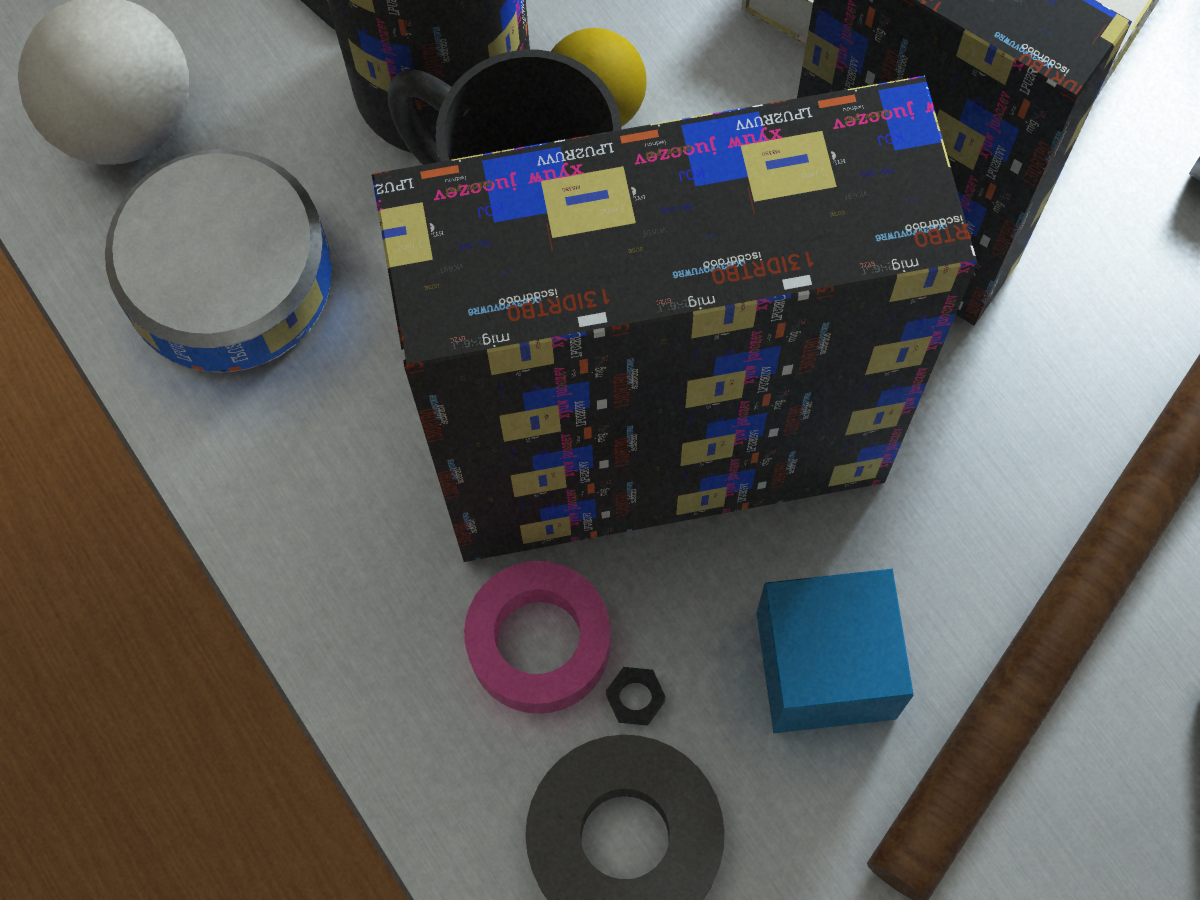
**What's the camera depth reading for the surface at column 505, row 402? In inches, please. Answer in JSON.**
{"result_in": 22.6}

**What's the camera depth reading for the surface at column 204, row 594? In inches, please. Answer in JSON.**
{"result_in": 59.7}

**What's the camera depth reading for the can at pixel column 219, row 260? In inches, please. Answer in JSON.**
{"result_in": 28.9}

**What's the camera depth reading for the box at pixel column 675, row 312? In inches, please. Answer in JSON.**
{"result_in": 21.1}

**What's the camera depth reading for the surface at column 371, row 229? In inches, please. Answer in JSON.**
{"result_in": 30.5}

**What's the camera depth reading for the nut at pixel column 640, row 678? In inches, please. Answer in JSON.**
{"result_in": 27.7}

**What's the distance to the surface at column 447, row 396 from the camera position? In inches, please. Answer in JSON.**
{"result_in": 22.1}

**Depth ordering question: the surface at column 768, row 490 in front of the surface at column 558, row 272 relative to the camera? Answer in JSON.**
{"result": false}

